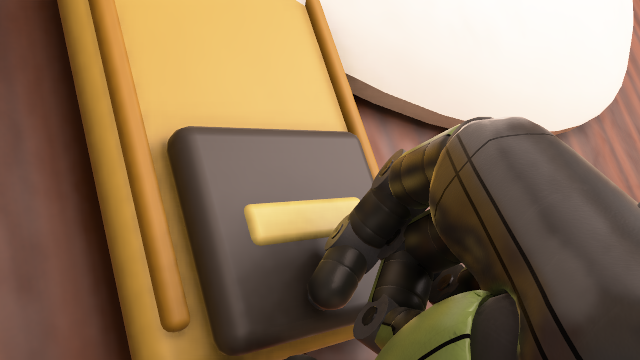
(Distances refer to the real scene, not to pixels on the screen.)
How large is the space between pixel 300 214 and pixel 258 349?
0.148 feet

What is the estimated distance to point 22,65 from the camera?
0.664 feet

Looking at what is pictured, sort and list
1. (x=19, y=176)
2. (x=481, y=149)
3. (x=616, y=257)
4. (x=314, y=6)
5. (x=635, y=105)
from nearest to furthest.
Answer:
(x=616, y=257)
(x=481, y=149)
(x=19, y=176)
(x=314, y=6)
(x=635, y=105)

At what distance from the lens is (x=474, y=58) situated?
0.336m

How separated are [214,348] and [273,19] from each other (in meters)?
0.139

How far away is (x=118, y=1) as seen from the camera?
0.205 m

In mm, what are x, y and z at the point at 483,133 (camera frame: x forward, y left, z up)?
(129, -35, 10)

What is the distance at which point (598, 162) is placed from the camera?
1.544 feet

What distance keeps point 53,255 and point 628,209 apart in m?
0.156

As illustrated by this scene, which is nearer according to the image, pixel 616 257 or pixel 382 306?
pixel 616 257

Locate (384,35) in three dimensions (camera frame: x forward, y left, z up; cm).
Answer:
(29.4, -3.1, 7.0)

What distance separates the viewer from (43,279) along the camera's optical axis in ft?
0.586

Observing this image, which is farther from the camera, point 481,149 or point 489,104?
point 489,104

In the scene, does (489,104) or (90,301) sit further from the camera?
(489,104)

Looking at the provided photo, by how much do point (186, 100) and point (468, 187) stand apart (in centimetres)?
11.7

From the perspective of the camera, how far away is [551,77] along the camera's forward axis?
15.48 inches

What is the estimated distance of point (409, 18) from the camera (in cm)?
30.6

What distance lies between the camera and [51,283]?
7.07 inches

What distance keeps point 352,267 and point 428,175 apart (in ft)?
0.142

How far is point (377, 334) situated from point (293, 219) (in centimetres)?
5.0

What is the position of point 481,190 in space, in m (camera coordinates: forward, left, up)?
(0.116, -0.031, -0.002)

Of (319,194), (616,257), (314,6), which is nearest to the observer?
(616,257)

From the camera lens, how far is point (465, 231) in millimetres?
116
